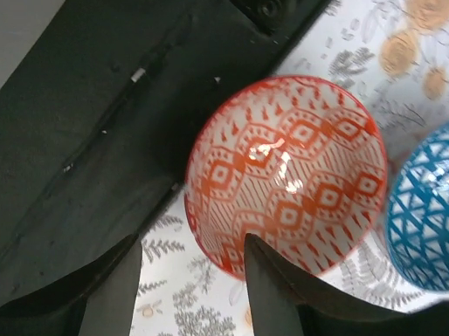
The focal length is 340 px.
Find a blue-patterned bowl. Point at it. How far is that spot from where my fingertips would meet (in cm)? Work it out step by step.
Where the fingertips would meet: pixel (191, 241), depth ~ 14.9 cm
Blue-patterned bowl: pixel (431, 207), depth ~ 26.1 cm
Forward = object depth - fingertip depth = 26.1 - 14.9 = 11.2 cm
Right of the fingertips ~ 18.3 cm
Down from the fingertips ~ -1.2 cm
Total distance = sqrt(forward**2 + right**2 + down**2) = sqrt(11.2**2 + 18.3**2 + (-1.2)**2) = 21.5 cm
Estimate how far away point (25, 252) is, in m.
0.23
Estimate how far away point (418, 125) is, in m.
0.26
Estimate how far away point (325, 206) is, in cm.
22.5
